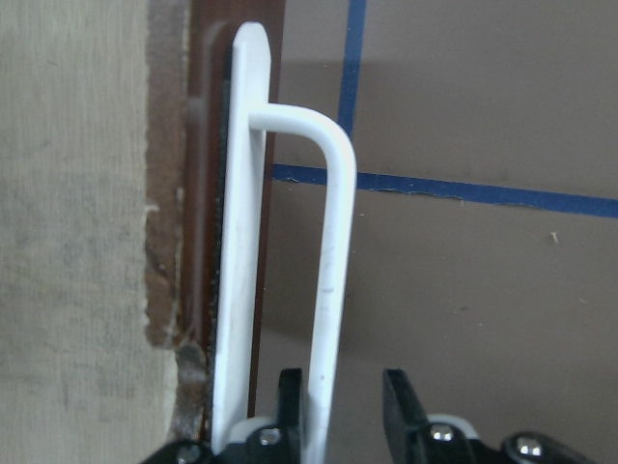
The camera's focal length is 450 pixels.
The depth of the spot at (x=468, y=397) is 0.27 m.
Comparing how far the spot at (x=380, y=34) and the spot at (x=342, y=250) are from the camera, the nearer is the spot at (x=342, y=250).
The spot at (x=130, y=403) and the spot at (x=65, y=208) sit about 0.09 m from each other.
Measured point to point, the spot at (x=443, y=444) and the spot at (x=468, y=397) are 0.18 m apart.
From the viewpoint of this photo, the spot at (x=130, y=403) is 0.20 m away.
